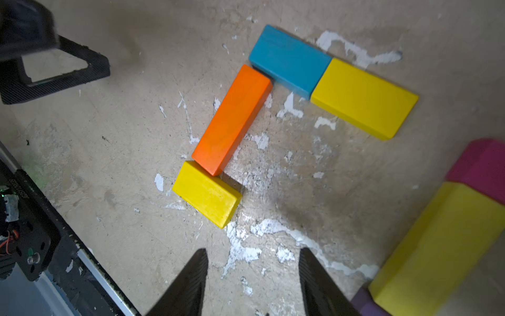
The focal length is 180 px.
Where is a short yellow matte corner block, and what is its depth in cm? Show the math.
Location: (214, 199)
Opposite edges: (178, 173), (233, 213)
Size in pixels = √((233 - 178)² + (213 - 173)²) = 68 px
Physical size ≈ 6.1 cm
Distance from the camera = focal length × physical size / size in pixels = 180 × 6.1 / 68 = 16.1 cm
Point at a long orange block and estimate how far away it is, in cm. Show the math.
Location: (251, 86)
Opposite edges: (204, 168), (260, 72)
Size in pixels = √((260 - 204)² + (168 - 72)²) = 111 px
Physical size ≈ 8.9 cm
Distance from the camera = focal length × physical size / size in pixels = 180 × 8.9 / 111 = 14.4 cm
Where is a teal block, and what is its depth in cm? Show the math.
Location: (281, 56)
Opposite edges: (256, 43), (319, 78)
Size in pixels = √((319 - 256)² + (78 - 43)²) = 72 px
Physical size ≈ 5.9 cm
Distance from the camera = focal length × physical size / size in pixels = 180 × 5.9 / 72 = 14.8 cm
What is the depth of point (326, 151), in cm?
14.3
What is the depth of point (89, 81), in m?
0.157
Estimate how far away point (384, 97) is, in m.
0.119
